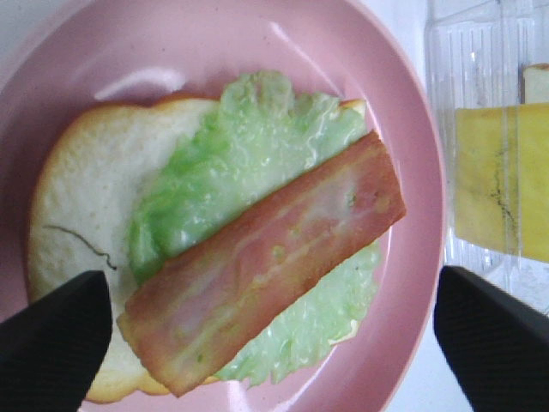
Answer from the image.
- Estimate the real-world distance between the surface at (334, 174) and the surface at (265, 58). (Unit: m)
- 0.055 m
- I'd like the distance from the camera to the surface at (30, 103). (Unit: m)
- 0.118 m
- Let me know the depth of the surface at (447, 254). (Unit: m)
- 0.271 m
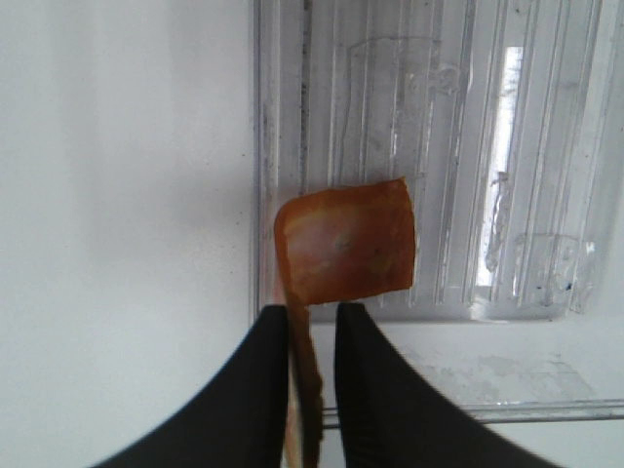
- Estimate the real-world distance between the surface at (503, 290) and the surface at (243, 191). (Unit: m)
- 0.108 m
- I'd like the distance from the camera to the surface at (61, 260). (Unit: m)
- 0.169 m
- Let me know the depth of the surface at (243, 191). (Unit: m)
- 0.170 m
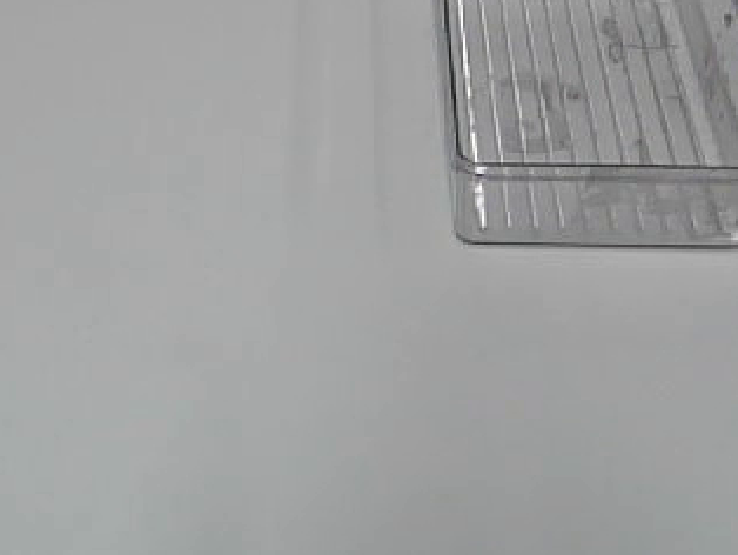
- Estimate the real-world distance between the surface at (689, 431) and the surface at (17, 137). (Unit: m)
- 0.305 m
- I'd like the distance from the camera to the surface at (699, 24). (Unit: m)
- 0.560 m
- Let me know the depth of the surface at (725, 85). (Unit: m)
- 0.518 m
